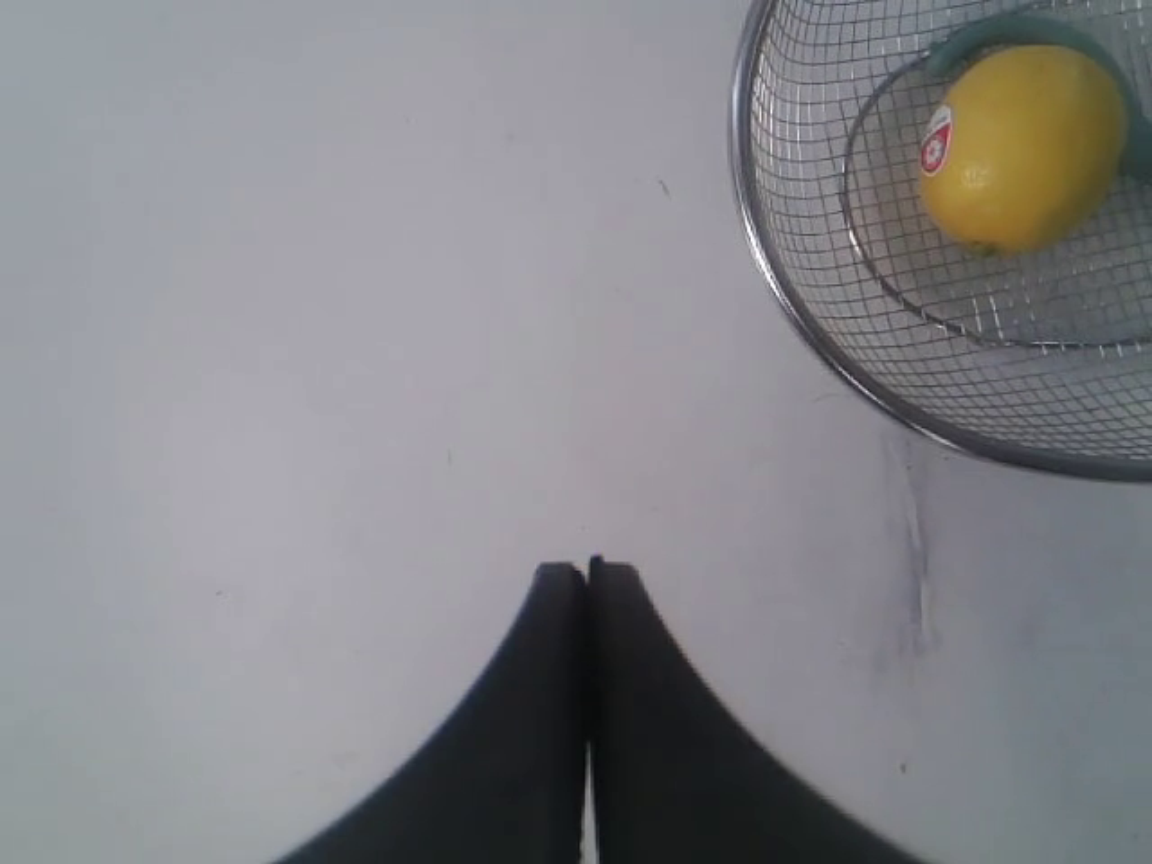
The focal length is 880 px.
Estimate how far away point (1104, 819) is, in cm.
30.2
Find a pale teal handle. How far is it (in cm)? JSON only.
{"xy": [1010, 27], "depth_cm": 30.4}
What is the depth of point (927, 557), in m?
0.309
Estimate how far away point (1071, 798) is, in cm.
30.3
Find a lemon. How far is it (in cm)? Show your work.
Location: (1026, 135)
Edges: (938, 109), (1108, 187)
Span in pixels = √((1108 − 938)² + (187 − 109)²) = 187 px
Actual span ≈ 5.4 cm
Distance from the camera = focal length × actual span ÷ span in pixels = 880 × 5.4 ÷ 187 = 25.4 cm
